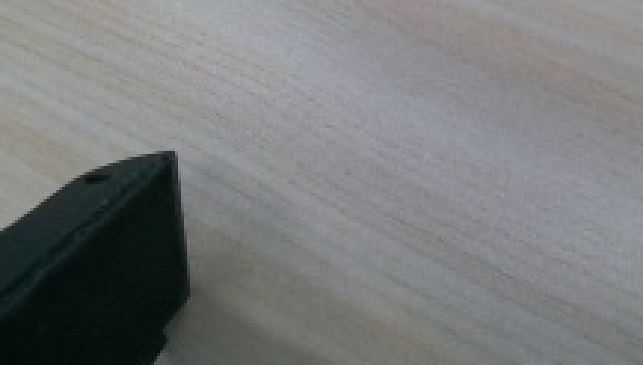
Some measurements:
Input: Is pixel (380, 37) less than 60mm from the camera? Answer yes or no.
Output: no
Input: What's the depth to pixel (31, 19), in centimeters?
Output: About 12.9cm from the camera.
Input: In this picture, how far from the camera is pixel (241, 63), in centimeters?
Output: 11.8cm, roughly.
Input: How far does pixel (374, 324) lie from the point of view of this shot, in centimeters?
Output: The camera is 9.8cm from pixel (374, 324).
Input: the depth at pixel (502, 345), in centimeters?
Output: Its depth is about 9.3cm.
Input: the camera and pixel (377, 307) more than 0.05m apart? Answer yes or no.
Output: yes
